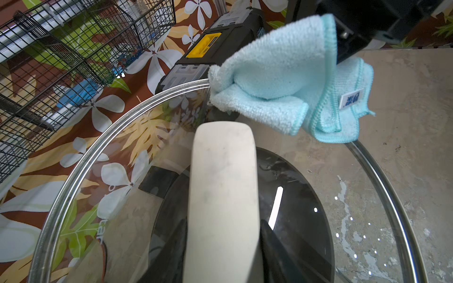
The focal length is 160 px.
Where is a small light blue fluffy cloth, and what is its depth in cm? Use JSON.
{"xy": [282, 81], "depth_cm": 12.0}
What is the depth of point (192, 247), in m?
0.07
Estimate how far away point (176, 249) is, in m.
0.07
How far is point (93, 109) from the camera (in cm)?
42.0
